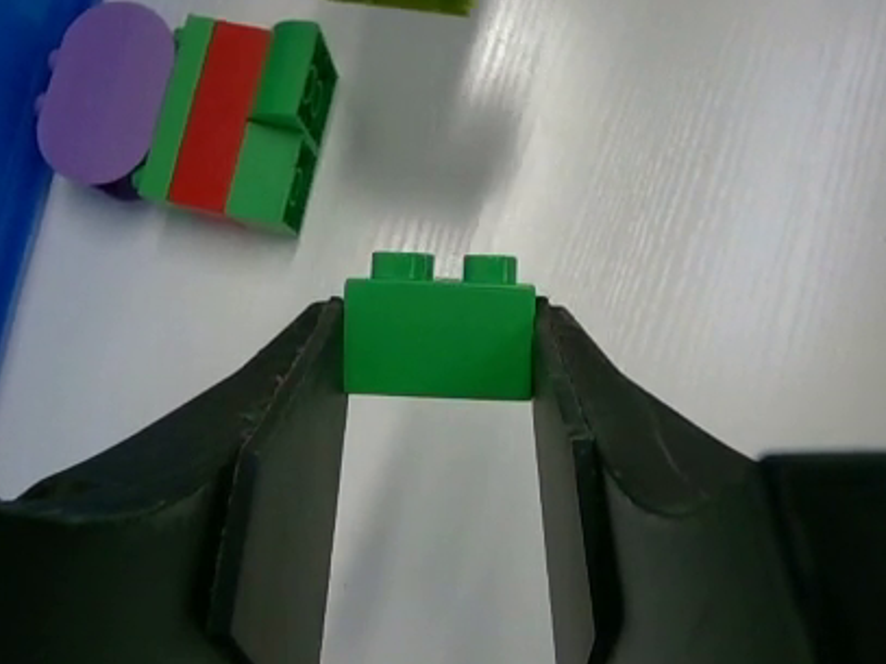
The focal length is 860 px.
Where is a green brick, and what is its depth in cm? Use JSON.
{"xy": [443, 338], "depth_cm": 13.8}
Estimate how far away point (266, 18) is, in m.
0.314
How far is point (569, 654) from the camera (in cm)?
9.1
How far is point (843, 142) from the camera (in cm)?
31.2
